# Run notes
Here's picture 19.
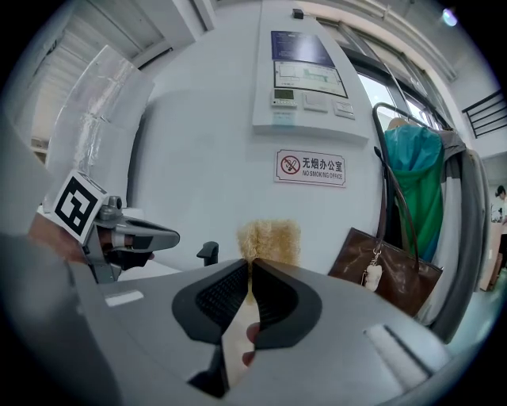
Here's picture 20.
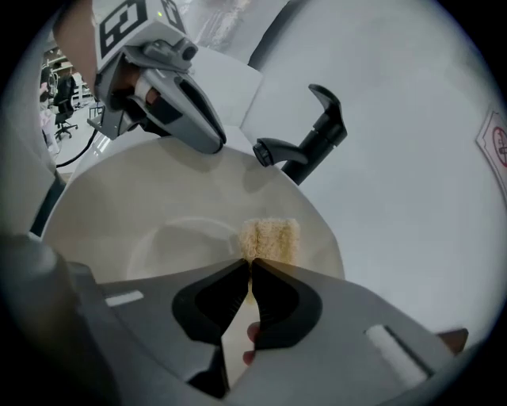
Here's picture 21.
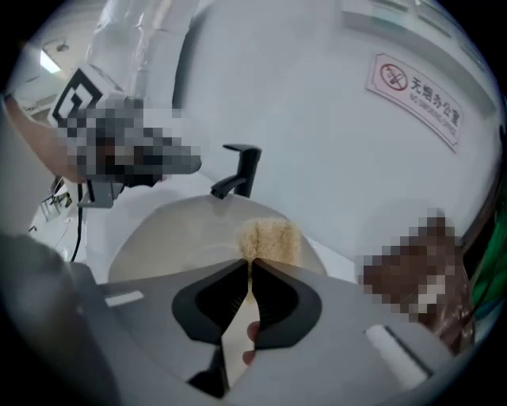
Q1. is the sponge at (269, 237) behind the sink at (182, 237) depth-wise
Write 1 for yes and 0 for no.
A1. 0

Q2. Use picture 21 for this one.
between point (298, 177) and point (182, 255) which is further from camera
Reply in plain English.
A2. Point (298, 177) is more distant.

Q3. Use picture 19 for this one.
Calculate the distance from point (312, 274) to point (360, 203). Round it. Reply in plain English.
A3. They're about 17 in apart.

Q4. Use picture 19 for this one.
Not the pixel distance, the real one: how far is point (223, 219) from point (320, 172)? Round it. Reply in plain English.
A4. Roughly 14 in.

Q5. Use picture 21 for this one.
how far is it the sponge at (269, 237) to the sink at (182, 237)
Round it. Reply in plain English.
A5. Close to 7 in.

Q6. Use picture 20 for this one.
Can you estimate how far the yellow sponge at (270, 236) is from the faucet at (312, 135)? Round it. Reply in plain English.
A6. 5 in

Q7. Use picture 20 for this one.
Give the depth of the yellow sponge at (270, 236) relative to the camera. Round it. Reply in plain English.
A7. Looks like 5 in.

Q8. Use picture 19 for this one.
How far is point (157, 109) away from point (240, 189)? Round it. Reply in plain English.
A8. About 26 in, straight-line.

